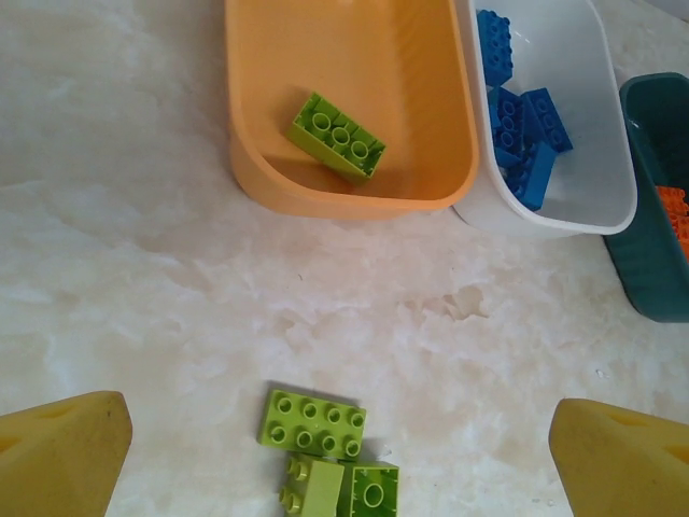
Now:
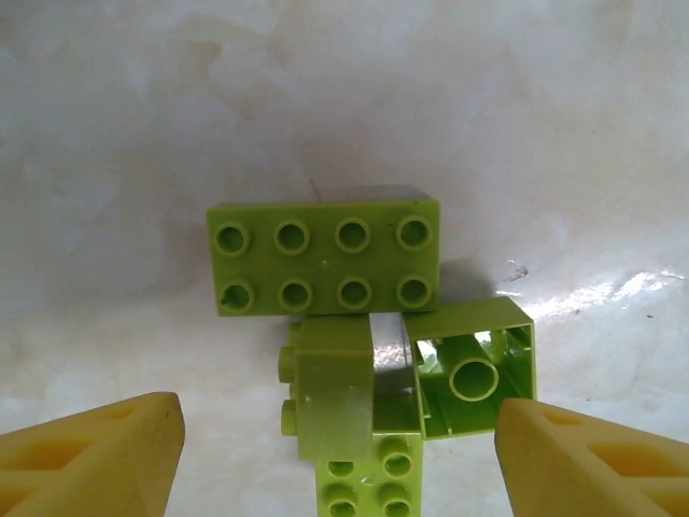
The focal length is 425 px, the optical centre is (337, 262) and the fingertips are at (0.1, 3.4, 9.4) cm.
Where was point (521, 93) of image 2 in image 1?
[396, 373]
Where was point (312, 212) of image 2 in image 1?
[321, 402]
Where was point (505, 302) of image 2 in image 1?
[384, 462]
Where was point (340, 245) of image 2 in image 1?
[329, 419]
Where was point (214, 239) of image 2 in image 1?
[278, 404]
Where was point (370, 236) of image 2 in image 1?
[341, 418]
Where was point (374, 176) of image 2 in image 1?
[340, 392]
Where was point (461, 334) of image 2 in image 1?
[373, 469]
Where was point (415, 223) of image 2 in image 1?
[358, 416]
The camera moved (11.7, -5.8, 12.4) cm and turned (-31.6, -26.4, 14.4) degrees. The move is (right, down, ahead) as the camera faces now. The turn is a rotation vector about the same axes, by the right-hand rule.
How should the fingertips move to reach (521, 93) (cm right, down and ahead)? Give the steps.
In image 1: (396, 373)
Lens distortion: small
With the camera's turn undone = (396, 373) rotated by (31.6, 26.4, -14.4) degrees = (635, 75)
Disparity in x = 635 − 521 = 114 px
Pixels from centre = 635 − 337 = 298 px
Depth = (focal length × move right − pixels from centre × move ahead) / disparity = (425 × 11.7 − 298 × 12.4) / 114 = (4972.5 − 3695.2) / 114 = 1277.3 / 114 = 11.2 cm
Right of the camera = (x − centre x) × depth / focal length = (521 − 337) × 11.2 / 425 = 4.8 cm
Down from the camera = (y − centre y) × depth / focal length = (93 − 262) × 11.2 / 425 = -4.5 cm
Offset = (right, down, depth) − fingertips = (4.8, -4.5, 11.2) − (0.1, 3.4, 9.4) = (4.7, -7.9, 1.8) cm
If I closed now, would that point be between the fingertips? no
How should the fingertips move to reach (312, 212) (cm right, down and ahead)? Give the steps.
In image 1: (321, 402)
Lens distortion: small
With the camera's turn undone = (321, 402) rotated by (31.6, 26.4, -14.4) degrees = (538, 133)
Disparity in x = 538 − 312 = 226 px
Pixels from centre = 538 − 337 = 201 px
Depth = (focal length × move right − pixels from centre × move ahead) / disparity = (425 × 11.7 − 201 × 12.4) / 226 = (4972.5 − 2492.4) / 226 = 2480.1 / 226 = 11.0 cm
Right of the camera = (x − centre x) × depth / focal length = (312 − 337) × 11.0 / 425 = -0.6 cm
Down from the camera = (y − centre y) × depth / focal length = (212 − 262) × 11.0 / 425 = -1.3 cm
Offset = (right, down, depth) − fingertips = (-0.6, -1.3, 11.0) − (0.1, 3.4, 9.4) = (-0.7, -4.7, 1.6) cm
If I closed now, would that point be between the fingertips? no
